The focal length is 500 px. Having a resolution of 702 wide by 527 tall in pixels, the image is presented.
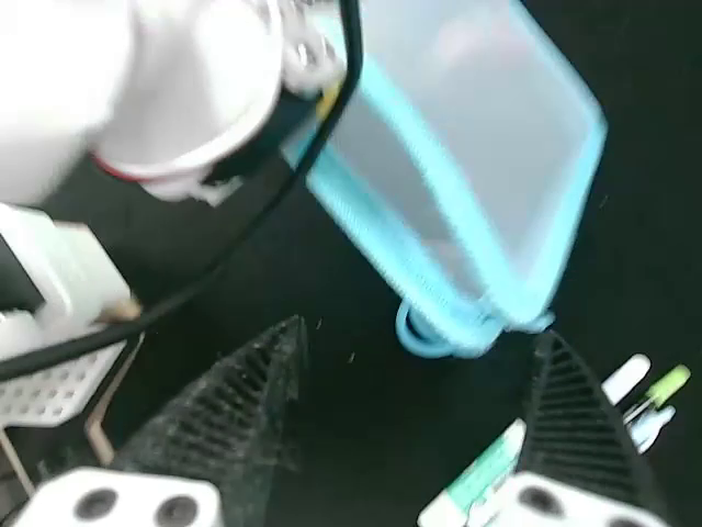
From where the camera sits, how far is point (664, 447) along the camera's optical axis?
31.3 cm

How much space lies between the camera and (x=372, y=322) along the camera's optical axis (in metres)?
0.299

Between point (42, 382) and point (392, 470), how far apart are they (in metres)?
0.201

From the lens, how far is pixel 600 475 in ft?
0.260

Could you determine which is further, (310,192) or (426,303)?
(310,192)

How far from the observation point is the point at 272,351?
115mm

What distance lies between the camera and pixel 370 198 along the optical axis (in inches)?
6.54

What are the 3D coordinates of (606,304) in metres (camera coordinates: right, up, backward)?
(0.162, -0.029, -0.311)

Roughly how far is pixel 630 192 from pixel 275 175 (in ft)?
0.721

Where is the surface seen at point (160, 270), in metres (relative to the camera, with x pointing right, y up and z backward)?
(-0.107, -0.007, -0.289)

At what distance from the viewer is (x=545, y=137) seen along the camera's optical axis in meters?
0.289

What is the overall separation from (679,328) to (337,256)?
0.220m

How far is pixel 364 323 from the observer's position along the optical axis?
0.299m

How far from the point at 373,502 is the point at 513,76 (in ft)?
0.876

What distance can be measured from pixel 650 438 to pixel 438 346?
0.491 feet

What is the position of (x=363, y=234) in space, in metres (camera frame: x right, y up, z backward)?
(0.006, 0.008, -0.166)

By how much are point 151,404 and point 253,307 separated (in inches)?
3.15

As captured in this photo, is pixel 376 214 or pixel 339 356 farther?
pixel 339 356

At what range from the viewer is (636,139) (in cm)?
31.2

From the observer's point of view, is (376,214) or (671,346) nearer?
(376,214)

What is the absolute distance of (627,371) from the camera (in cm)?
31.1
